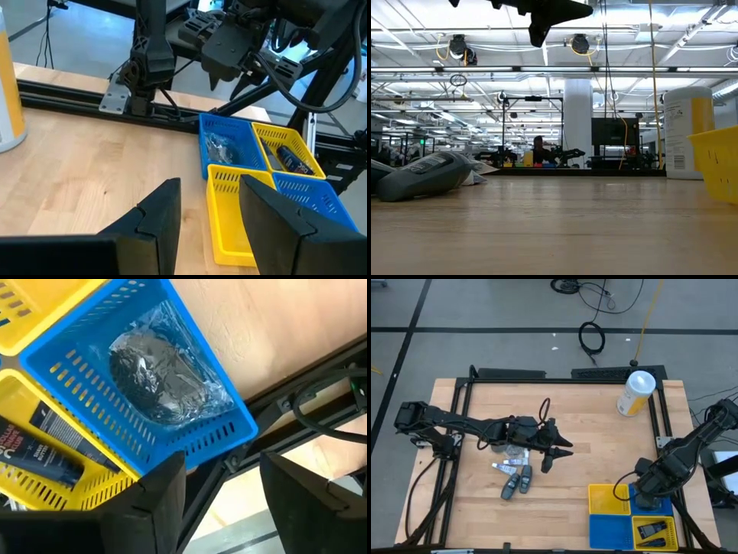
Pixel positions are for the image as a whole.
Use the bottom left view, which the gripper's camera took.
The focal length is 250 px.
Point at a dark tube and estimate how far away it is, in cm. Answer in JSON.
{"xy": [25, 456], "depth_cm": 23.8}
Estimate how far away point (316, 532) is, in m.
0.07
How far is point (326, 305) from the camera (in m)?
0.21
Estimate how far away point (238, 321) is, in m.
0.22
